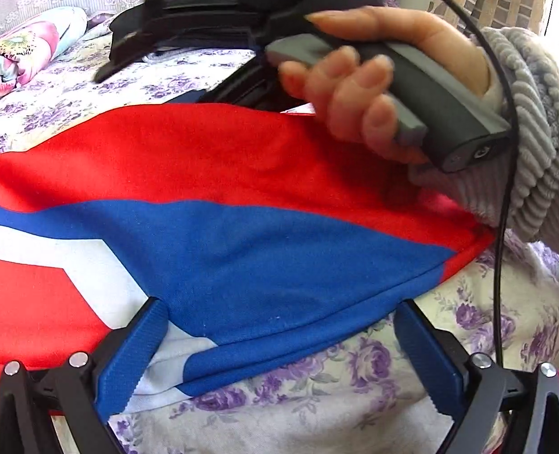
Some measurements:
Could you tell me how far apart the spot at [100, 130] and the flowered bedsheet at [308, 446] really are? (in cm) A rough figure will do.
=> They're about 17 cm apart.
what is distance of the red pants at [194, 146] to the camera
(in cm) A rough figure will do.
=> The depth is 13 cm.
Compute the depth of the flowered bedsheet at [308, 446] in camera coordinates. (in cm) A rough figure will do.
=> Roughly 7 cm.
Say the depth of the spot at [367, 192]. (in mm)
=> It's roughly 135 mm from the lens.
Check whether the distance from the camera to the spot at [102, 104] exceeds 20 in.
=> no
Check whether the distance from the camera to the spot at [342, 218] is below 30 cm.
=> yes
